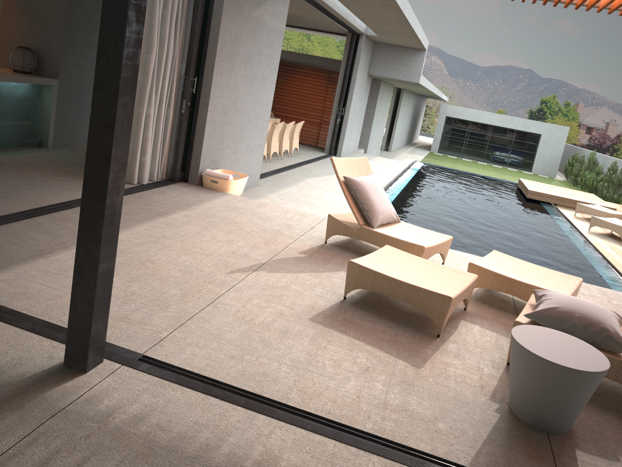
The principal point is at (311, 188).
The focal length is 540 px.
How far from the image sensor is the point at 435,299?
353cm

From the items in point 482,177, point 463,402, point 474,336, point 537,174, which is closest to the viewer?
point 463,402

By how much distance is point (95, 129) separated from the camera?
2229 mm

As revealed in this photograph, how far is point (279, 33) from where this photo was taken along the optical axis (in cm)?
809

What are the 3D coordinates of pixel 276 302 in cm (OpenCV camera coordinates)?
(-23, 77, 361)

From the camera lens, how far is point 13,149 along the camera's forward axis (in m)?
6.60

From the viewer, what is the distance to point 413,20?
10.9m

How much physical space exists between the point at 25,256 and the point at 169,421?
1.98 meters

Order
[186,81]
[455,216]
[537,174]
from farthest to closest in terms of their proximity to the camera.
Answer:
1. [537,174]
2. [455,216]
3. [186,81]

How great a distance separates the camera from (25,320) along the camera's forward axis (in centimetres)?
275

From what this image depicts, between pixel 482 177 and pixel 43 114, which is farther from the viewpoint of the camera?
pixel 482 177

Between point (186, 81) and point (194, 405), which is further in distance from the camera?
point (186, 81)

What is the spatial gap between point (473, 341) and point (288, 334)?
130 centimetres

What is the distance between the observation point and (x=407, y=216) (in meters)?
8.66

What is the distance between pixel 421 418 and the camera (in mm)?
2595

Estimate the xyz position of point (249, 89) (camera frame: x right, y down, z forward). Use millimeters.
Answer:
(-855, -1382, 7521)

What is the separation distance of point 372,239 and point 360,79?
10425 mm

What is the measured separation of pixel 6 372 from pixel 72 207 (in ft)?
8.81

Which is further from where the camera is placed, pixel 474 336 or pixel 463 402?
pixel 474 336

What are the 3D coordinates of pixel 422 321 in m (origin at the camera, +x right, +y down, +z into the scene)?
(0.78, 0.93, 3.76)

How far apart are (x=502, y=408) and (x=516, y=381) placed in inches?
7.4

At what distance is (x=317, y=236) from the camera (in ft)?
17.7

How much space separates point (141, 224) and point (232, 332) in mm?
1986
